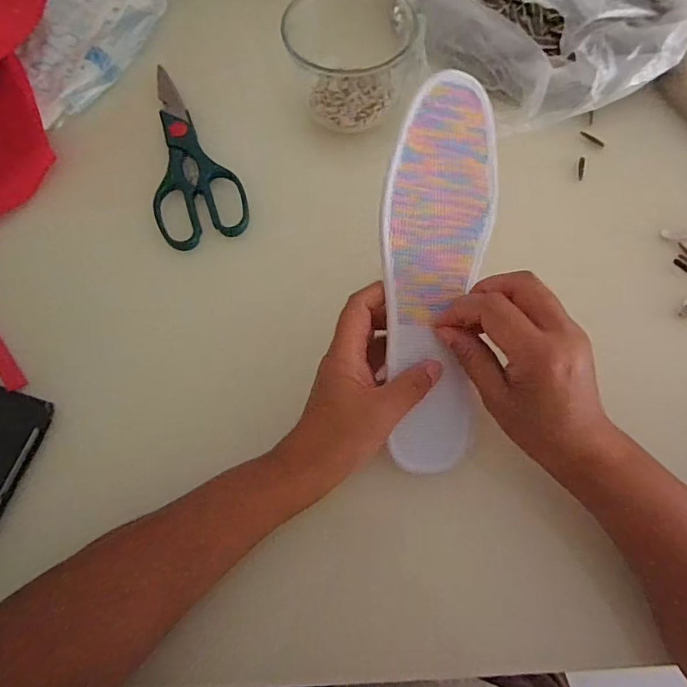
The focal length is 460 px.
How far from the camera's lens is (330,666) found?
12.50 inches

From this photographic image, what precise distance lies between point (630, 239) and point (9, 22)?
549 millimetres

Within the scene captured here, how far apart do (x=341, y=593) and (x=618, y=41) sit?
1.672 ft

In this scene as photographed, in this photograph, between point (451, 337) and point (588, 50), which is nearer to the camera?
point (451, 337)

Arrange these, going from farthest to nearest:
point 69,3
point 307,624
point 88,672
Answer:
1. point 69,3
2. point 307,624
3. point 88,672

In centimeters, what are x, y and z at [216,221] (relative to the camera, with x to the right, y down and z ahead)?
(-10.8, -10.4, 39.1)

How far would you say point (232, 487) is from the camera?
0.889 ft

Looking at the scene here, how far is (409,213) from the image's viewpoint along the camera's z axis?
0.28m

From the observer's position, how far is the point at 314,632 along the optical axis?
32.3 cm

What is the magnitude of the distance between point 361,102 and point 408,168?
6.54 inches

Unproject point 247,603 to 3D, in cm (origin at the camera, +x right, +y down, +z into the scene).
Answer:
(-6.4, 17.4, 30.8)

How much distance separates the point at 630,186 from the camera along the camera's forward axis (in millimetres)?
402

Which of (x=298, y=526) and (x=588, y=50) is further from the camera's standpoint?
(x=588, y=50)

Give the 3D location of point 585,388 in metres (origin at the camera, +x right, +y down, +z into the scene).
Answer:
(0.135, 0.025, 0.256)

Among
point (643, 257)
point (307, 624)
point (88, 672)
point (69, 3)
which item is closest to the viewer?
point (88, 672)

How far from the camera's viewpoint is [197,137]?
424 mm

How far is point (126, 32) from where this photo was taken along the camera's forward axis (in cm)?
47.5

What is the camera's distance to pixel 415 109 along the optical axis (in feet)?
0.92

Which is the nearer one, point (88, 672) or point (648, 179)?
point (88, 672)

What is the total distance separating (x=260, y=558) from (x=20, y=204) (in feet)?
1.21

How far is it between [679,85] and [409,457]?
1.399 feet

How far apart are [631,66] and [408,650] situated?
0.51 m

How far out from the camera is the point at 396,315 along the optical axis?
0.29m
